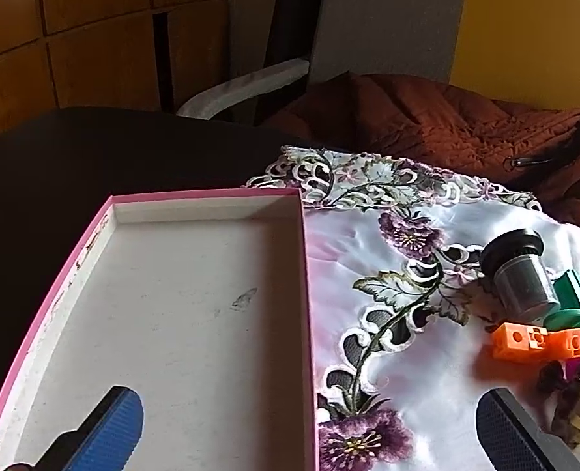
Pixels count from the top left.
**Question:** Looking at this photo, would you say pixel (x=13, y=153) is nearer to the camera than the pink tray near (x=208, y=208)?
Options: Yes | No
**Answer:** No

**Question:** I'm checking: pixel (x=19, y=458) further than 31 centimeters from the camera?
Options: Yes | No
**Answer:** No

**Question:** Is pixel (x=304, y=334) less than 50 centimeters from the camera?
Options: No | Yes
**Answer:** Yes

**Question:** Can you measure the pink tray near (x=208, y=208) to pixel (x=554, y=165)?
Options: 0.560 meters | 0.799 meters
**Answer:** 0.560 meters

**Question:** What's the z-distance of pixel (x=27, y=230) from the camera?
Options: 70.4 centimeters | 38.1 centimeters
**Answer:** 38.1 centimeters

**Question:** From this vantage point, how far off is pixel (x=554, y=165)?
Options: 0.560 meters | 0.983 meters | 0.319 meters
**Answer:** 0.560 meters

